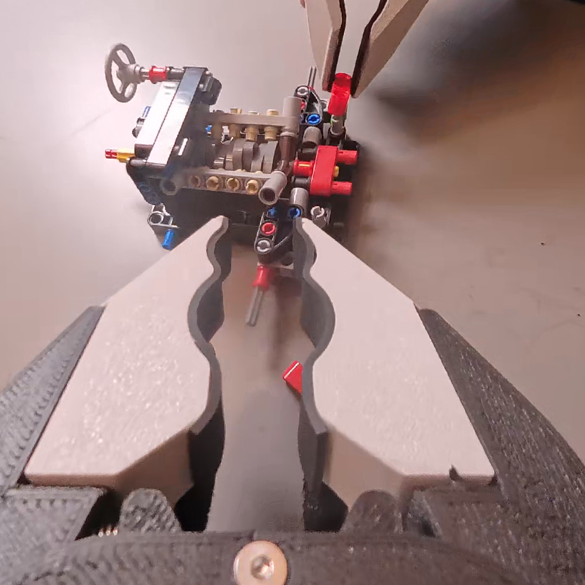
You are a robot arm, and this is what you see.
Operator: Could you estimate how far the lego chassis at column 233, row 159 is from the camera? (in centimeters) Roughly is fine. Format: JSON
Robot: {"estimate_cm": 17}
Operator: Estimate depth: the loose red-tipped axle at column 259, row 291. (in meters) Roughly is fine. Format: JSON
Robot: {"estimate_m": 0.17}
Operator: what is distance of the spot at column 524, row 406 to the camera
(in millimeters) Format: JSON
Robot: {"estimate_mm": 80}
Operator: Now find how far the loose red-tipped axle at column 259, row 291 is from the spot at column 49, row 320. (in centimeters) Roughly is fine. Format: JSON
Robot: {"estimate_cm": 9}
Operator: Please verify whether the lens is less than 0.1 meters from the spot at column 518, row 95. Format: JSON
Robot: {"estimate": false}
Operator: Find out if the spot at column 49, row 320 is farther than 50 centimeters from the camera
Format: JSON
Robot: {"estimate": false}
